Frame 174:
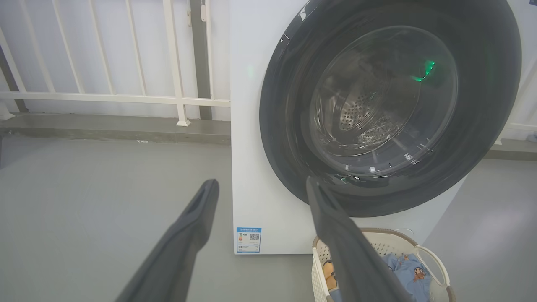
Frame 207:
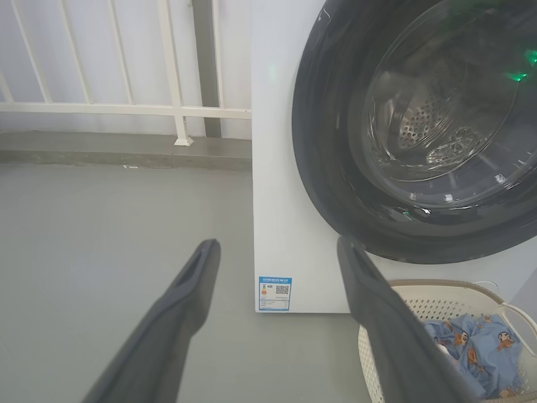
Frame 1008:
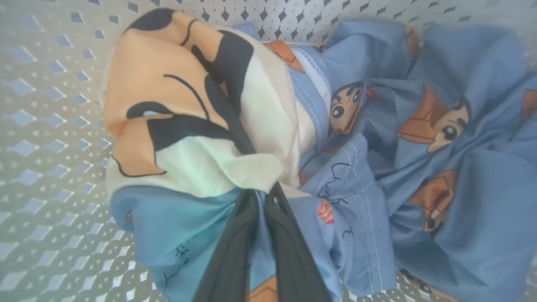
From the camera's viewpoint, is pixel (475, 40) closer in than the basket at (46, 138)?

no

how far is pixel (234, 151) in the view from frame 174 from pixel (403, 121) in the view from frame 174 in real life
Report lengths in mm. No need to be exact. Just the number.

390

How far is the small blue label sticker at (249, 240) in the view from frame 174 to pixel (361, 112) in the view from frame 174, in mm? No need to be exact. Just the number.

435

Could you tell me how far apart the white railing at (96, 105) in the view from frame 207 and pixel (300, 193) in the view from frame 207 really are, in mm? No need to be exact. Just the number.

1184

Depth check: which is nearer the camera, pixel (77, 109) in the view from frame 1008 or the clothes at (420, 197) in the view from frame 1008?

pixel (77, 109) in the view from frame 1008

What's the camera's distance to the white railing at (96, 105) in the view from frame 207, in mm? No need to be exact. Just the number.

1232

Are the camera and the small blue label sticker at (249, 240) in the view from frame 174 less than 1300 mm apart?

yes

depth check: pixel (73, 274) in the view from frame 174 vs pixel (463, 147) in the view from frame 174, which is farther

pixel (73, 274) in the view from frame 174

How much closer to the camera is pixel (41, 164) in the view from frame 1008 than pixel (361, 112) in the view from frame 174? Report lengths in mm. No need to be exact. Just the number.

379

